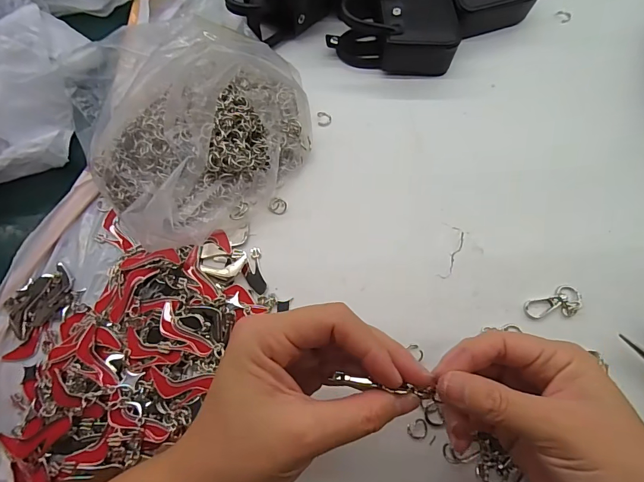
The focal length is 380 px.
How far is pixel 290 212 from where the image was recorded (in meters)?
0.295

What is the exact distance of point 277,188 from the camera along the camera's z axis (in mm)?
299

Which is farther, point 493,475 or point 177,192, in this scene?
point 177,192

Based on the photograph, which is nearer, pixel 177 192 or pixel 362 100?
pixel 177 192

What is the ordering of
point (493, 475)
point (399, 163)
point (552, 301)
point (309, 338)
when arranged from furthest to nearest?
point (399, 163)
point (552, 301)
point (493, 475)
point (309, 338)

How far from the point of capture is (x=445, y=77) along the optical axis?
1.095ft

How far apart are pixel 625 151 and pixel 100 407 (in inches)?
16.78

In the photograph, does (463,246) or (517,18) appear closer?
(463,246)

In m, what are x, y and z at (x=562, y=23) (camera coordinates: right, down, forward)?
(0.225, -0.203, 0.352)

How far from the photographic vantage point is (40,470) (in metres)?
0.239

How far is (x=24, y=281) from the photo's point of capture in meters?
0.280

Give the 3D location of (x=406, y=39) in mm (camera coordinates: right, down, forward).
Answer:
(69, -164, 307)

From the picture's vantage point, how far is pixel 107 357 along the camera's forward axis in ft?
0.854

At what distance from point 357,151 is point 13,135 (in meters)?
0.276

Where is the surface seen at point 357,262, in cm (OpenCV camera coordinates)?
(2.6, 1.6, 28.1)

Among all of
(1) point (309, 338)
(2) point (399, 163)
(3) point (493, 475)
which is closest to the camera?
(1) point (309, 338)

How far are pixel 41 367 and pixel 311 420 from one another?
8.39 inches

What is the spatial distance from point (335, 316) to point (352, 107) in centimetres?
21.8

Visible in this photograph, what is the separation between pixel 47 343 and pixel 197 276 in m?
0.114

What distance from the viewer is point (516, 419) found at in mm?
171

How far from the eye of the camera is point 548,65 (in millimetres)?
337

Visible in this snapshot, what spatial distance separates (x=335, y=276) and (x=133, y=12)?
1.029ft

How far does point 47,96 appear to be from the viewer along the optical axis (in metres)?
0.305
